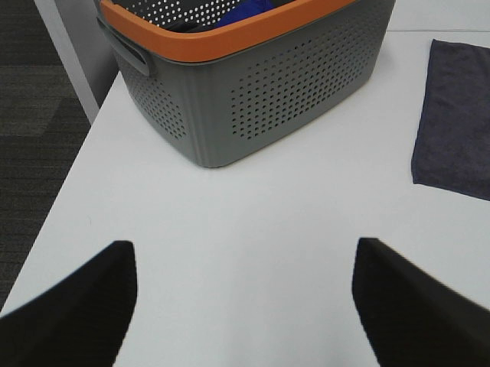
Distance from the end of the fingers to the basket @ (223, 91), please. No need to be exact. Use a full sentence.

From the fingertips, the distance to the basket @ (223, 91) comes to 29 centimeters.

